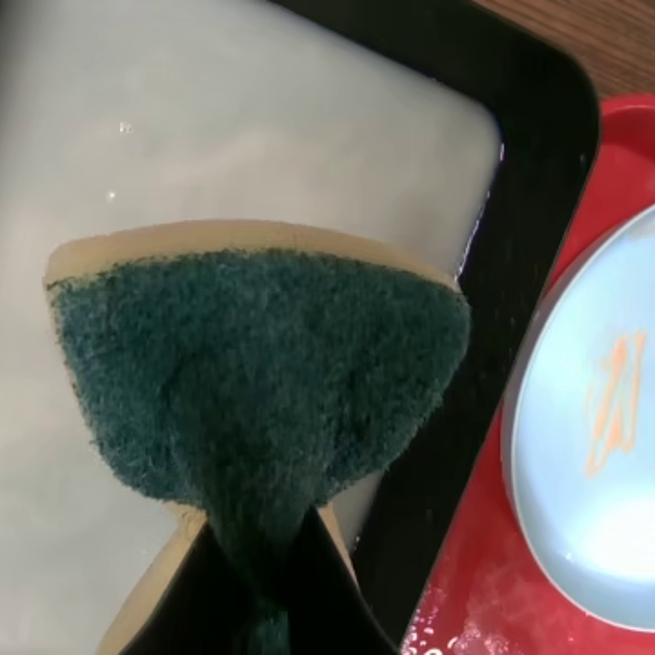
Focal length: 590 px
Input: how far forward along the gripper's axis is the red tray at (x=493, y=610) relative to the finger tips
Output: About 0.101 m, forward only.
Input: How far above or below the gripper's pointing line is the red tray in the wrist camera image?
Output: I'd say 0.145 m down.
Input: Relative to the gripper, is the red tray on the left? (yes/no)
Output: no
Input: Euclidean distance, fingertips → the green scouring sponge?
Output: 0.041 m, roughly.
